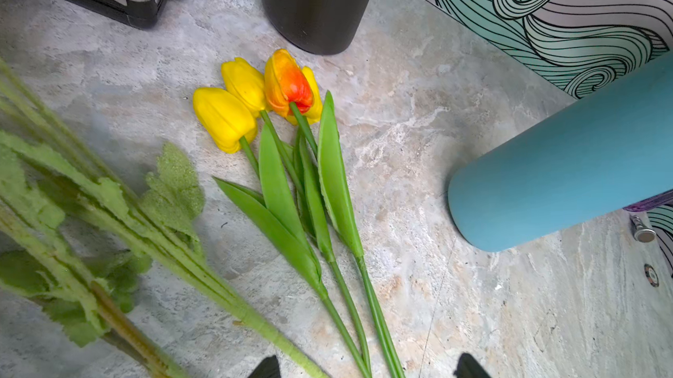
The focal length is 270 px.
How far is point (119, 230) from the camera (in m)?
0.147
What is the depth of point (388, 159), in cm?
29.1
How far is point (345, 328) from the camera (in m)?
0.203
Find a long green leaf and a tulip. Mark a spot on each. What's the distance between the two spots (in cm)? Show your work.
Long green leaf: at (297, 254), depth ≈ 19.7 cm
Tulip: at (244, 79), depth ≈ 20.7 cm
Gap in the image plane ≈ 13.3 cm
Depth gap = 20.7 − 19.7 = 1.0 cm
Straight-line distance = √(gap in the image plane² + depth gap²) = √(13.3² + 1.0²) = 13.3 cm
